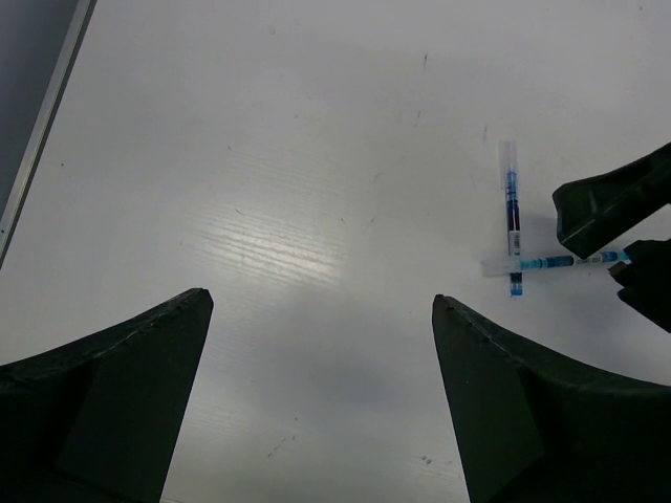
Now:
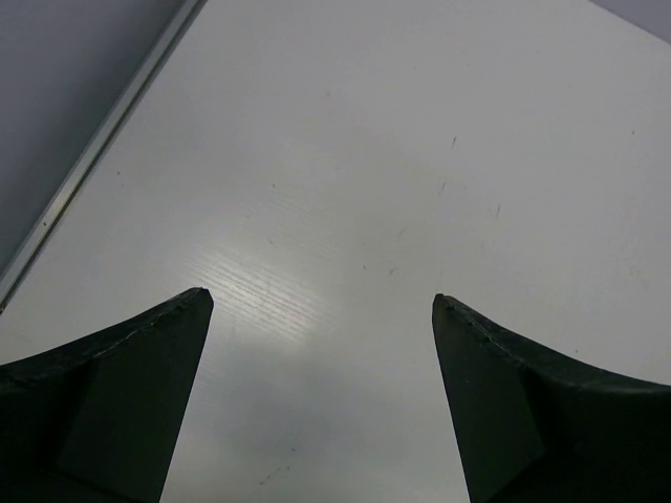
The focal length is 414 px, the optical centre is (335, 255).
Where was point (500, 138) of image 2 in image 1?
[479, 46]
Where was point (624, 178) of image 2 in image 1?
[632, 67]
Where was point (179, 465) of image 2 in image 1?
[185, 450]
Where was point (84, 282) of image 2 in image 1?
[53, 285]
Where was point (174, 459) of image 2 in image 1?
[178, 445]
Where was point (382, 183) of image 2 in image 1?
[349, 124]
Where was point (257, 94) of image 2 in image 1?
[194, 47]
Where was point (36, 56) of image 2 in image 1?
out of view
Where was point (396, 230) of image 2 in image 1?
[372, 173]
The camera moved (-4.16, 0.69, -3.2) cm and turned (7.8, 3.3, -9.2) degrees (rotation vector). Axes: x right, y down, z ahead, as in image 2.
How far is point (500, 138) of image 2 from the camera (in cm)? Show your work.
Same point in image 1: (479, 46)
Lens distortion: small
With the camera's turn undone = (479, 46) rotated by (-7.8, -3.3, 9.2) degrees = (471, 137)
Parallax in x = 471 - 500 = -29 px
Pixels from centre = 471 - 335 = 136 px
Depth = (focal length * move right - pixels from centre * move ahead) / parallax = (414 * (-4.16) - 136 * (-3.2)) / (-29) = (-1722.24 - (-435.2)) / (-29) = -1287.04 / (-29) = 44.4 cm
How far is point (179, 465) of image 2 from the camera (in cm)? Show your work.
Same point in image 1: (185, 450)
Lens distortion: small
With the camera's turn undone = (185, 450) rotated by (-7.8, -3.3, 9.2) degrees = (107, 498)
Parallax in x = 107 - 179 = -72 px
Pixels from centre = 107 - 335 = -228 px
Depth = (focal length * move right - pixels from centre * move ahead) / parallax = (414 * (-4.16) - (-228) * (-3.2)) / (-72) = (-1722.24 - 729.6) / (-72) = -2451.84 / (-72) = 34.1 cm
